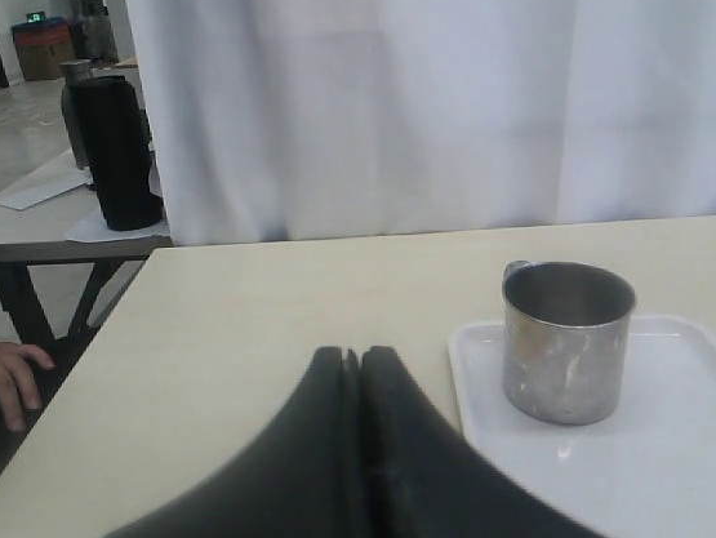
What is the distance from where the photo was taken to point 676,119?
0.661 meters

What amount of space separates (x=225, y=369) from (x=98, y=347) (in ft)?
0.432

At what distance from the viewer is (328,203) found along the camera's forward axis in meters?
0.727

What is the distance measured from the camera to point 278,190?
71.9 cm

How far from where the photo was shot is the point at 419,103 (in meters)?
0.659

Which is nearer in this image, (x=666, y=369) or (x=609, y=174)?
(x=666, y=369)

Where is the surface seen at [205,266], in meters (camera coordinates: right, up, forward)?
(-0.170, 0.003, 0.711)

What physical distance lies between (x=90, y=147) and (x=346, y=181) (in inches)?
13.05

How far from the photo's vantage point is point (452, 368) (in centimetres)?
49.7

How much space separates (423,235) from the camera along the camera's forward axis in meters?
0.737

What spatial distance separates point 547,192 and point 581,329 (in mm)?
354

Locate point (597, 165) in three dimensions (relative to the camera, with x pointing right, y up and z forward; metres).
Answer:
(0.263, 0.113, 0.694)

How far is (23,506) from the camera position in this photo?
0.411 meters

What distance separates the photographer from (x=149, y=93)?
2.178 ft

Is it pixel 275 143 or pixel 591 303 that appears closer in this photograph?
pixel 591 303

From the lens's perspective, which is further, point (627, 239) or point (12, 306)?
point (12, 306)

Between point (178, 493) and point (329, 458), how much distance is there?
36.9 cm

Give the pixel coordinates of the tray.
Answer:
(676, 488)
